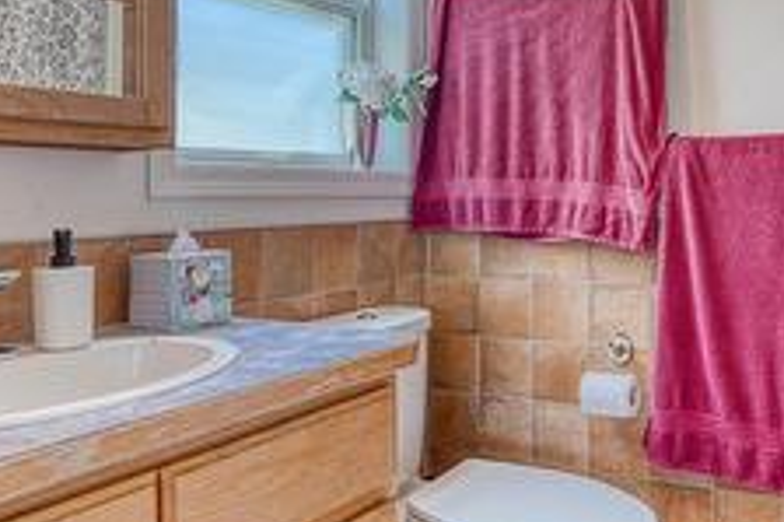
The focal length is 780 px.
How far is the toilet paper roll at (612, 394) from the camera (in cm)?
174.7
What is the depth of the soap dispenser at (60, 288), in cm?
112.1
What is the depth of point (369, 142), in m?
2.01
